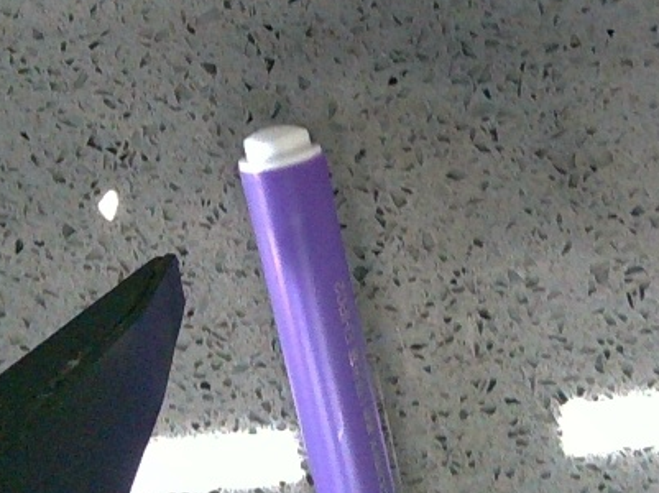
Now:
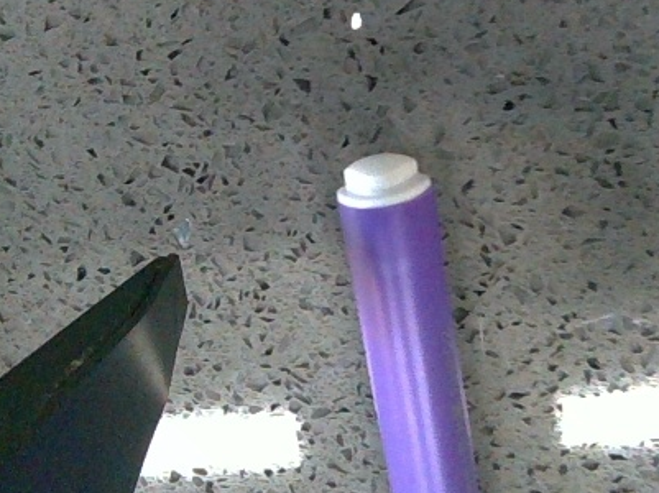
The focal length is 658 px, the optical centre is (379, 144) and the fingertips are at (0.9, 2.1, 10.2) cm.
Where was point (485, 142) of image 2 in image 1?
[373, 114]
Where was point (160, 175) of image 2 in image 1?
[86, 153]
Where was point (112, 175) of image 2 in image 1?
[43, 155]
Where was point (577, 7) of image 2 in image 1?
out of view
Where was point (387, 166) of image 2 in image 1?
[280, 135]
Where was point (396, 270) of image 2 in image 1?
[291, 230]
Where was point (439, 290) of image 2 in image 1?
[333, 247]
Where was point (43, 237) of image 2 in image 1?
out of view
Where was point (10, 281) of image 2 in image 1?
out of view
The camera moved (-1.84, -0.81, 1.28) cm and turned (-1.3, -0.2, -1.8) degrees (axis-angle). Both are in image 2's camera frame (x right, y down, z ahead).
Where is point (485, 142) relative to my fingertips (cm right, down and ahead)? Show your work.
Same point in image 1: (373, 114)
Lens distortion: small
Corrected for the turn = (373, 114) rotated by (1.3, 0.2, 1.8) degrees = (376, 99)
Disparity in x = 376 - 485 = -109 px
Pixels from centre = 376 - 379 = -3 px
Depth = (focal length × move right - pixels from centre × move ahead) / disparity = (658 × (-1.84) - (-3) × 1.28) / (-109) = (-1210.72 - (-3.84)) / (-109) = -1206.88 / (-109) = 11.1 cm
Right of the camera = (x - centre x) × depth / focal length = (485 - 379) × 11.1 / 658 = 1.8 cm
Down from the camera = (y - centre y) × depth / focal length = (142 - 144) × 11.1 / 658 = 0.0 cm
From the fingertips = (right, down, depth) - fingertips = (1.8, 0.0, 11.1) - (0.9, 2.1, 10.2) = (0.9, -2.1, 0.9) cm
Would closing now pinch that exact spot? no
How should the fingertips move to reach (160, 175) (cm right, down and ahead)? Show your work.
Same point in image 1: (86, 153)
Lens distortion: small
Corrected for the turn = (86, 153) rotated by (1.3, 0.2, 1.8) degrees = (89, 129)
Disparity in x = 89 - 160 = -71 px
Pixels from centre = 89 - 379 = -290 px
Depth = (focal length × move right - pixels from centre × move ahead) / disparity = (658 × (-1.84) - (-290) × 1.28) / (-71) = (-1210.72 - (-371.2)) / (-71) = -839.52 / (-71) = 11.8 cm
Right of the camera = (x - centre x) × depth / focal length = (160 - 379) × 11.8 / 658 = -3.9 cm
Down from the camera = (y - centre y) × depth / focal length = (175 - 144) × 11.8 / 658 = 0.6 cm
From the fingertips = (right, down, depth) - fingertips = (-3.9, 0.6, 11.8) - (0.9, 2.1, 10.2) = (-4.8, -1.5, 1.6) cm
Would closing now pinch that exact spot? no
